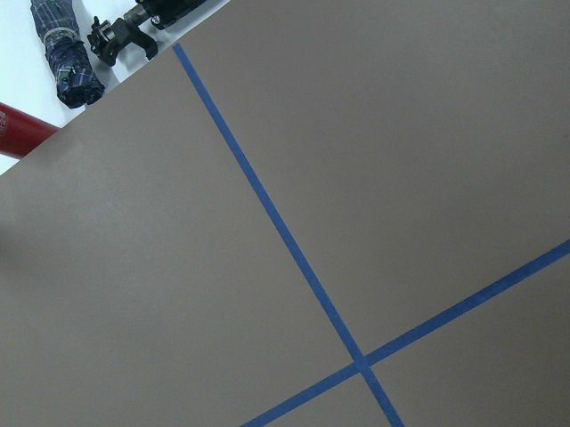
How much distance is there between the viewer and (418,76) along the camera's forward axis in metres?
0.399

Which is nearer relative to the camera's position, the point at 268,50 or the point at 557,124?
the point at 557,124

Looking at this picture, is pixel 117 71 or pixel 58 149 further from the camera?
pixel 117 71

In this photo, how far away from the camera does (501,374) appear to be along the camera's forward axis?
1.144 ft

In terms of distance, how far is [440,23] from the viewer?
400 millimetres

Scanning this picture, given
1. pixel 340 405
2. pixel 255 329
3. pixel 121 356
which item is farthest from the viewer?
pixel 121 356

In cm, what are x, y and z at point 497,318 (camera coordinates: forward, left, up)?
(35.5, -18.2, -8.8)

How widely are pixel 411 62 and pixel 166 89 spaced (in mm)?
265

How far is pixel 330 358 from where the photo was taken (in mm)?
386

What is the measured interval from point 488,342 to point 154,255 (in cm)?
33.5

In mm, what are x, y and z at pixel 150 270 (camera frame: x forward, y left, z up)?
(446, 146, -59)

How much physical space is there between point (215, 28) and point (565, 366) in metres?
0.470

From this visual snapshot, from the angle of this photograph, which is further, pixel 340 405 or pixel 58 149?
pixel 58 149

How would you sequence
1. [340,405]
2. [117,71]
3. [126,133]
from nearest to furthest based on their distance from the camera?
[340,405], [126,133], [117,71]

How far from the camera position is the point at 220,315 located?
0.419 m

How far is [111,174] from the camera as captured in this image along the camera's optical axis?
0.474m

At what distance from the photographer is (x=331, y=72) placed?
0.421 m

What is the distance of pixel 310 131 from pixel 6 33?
56.2 centimetres

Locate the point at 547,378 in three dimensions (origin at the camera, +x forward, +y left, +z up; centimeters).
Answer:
(34.0, -21.6, -13.4)

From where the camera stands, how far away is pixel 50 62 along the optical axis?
1.893 feet

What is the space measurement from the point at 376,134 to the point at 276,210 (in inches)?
4.83

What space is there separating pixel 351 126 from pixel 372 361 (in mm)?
224

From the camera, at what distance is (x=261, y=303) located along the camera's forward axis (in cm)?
41.0
